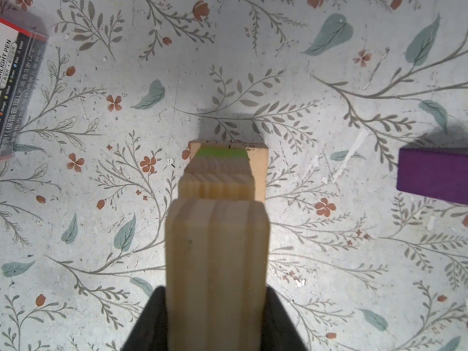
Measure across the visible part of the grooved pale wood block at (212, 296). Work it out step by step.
Physical span ≈ 3.0 cm
Opposite edges: (166, 296), (264, 296)
Span in pixels = 264 - 166 = 98 px
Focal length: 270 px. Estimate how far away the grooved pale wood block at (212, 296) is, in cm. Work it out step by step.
Distance from the camera = focal length * physical span / span in pixels = 270 * 3.0 / 98 = 8.3 cm
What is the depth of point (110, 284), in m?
0.23
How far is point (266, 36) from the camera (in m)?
0.19
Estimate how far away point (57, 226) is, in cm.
22.3
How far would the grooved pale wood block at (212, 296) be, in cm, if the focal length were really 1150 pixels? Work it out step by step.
Distance from the camera = focal length * physical span / span in pixels = 1150 * 3.0 / 98 = 35.2 cm
